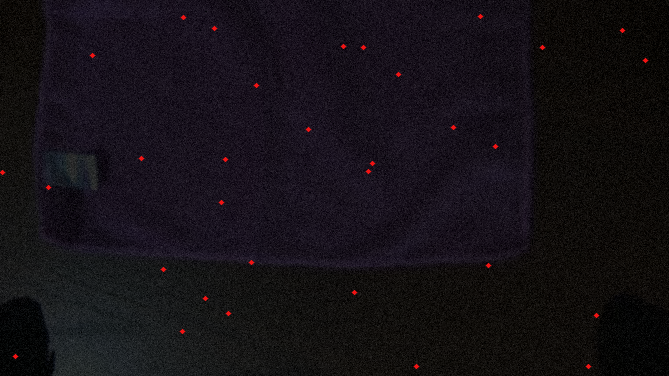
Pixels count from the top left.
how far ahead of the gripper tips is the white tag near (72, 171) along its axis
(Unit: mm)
232 millimetres
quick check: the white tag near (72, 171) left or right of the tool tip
Left
